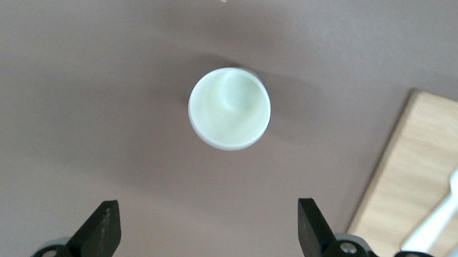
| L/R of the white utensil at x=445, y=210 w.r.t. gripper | right |
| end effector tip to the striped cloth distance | not in view |
